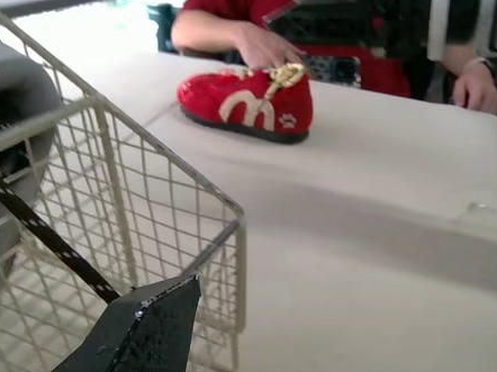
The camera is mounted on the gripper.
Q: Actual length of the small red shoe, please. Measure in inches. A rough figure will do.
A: Roughly 6 inches.
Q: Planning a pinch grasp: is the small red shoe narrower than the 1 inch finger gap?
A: No.
